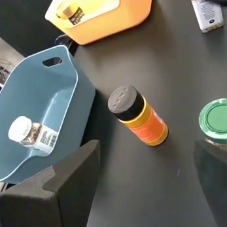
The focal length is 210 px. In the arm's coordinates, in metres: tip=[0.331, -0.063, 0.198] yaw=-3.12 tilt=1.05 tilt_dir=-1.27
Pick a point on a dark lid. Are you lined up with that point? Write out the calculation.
Dark lid: at (137, 114)
Going straight down, the gripper lands at: (212, 216)
Gap right in the image ≈ -0.055 m
Gap up in the image ≈ 0.113 m
Image right, in the arm's axes = (cos(yaw), sin(yaw)) = (cos(-3.12), sin(-3.12)) = (-1.000, -0.022)
Image up, in the arm's axes = (-sin(yaw), cos(yaw)) = (0.022, -1.000)
Move = gap right × image right + gap up × image up = -0.055 × (-1.000, -0.022) + 0.113 × (0.022, -1.000) = (0.057, -0.112) m
New position = tip + move = (0.331, -0.063) + (0.057, -0.112) = (0.388, -0.175) m
Distance to move = √(0.057² + (-0.112)²) = 0.126 m
Lined up (within 0.02 m)? 0.126 ≥ 0.02, so no
